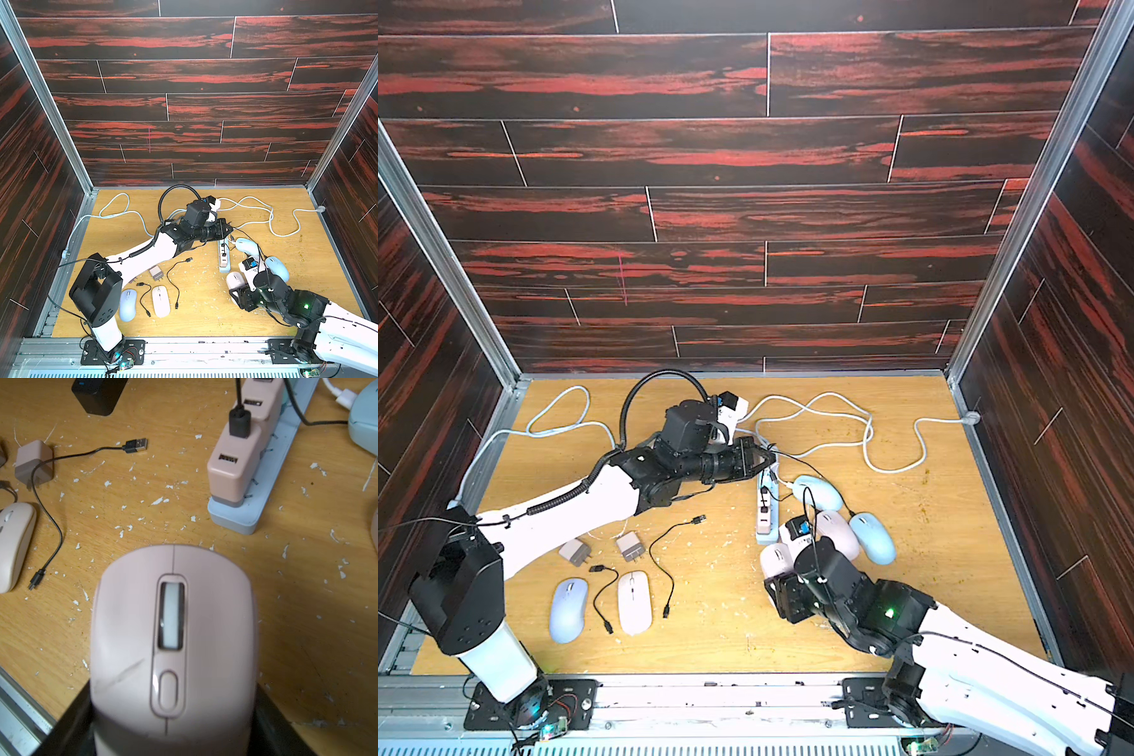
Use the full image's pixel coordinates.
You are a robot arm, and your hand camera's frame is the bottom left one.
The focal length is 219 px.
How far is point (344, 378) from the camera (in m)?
0.211
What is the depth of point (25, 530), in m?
0.269
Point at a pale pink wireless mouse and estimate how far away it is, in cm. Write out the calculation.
Location: (172, 636)
Edges: (91, 650), (257, 650)
Size in pixels = 257 - 91 = 166 px
True size: about 5.3 cm
Depth = focal length * true size / size in pixels = 219 * 5.3 / 166 = 7.0 cm
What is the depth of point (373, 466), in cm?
18.5
